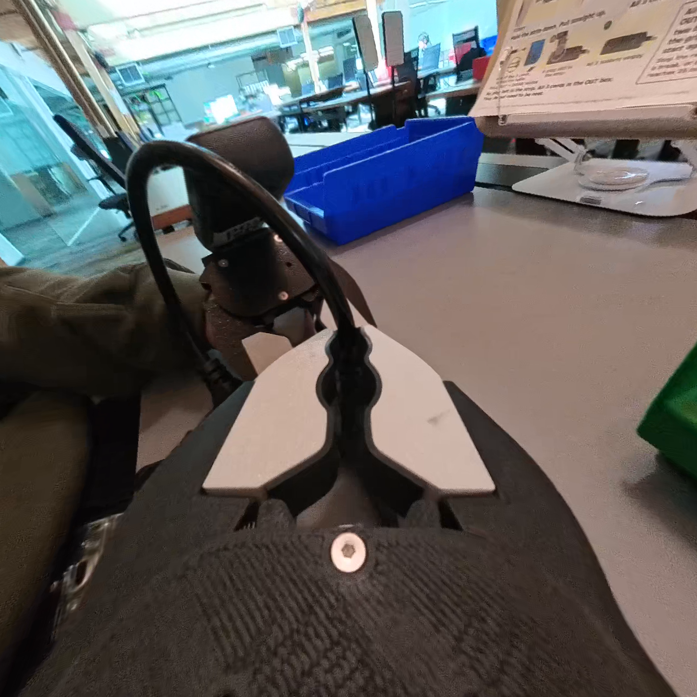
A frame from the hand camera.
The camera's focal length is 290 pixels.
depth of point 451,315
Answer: About 0.280 metres.
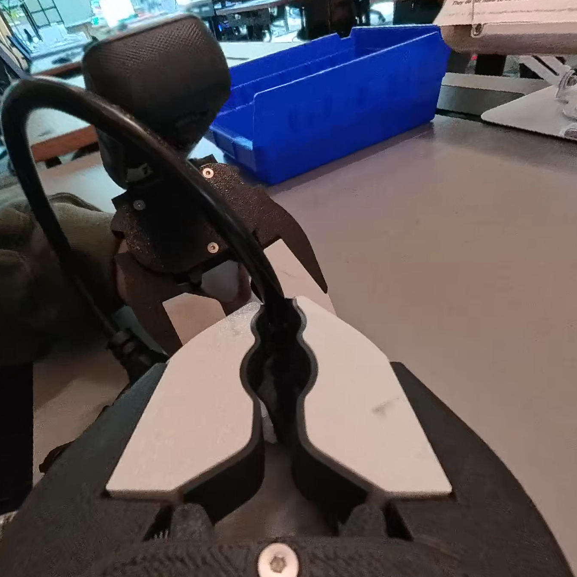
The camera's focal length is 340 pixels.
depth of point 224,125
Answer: About 0.566 metres.
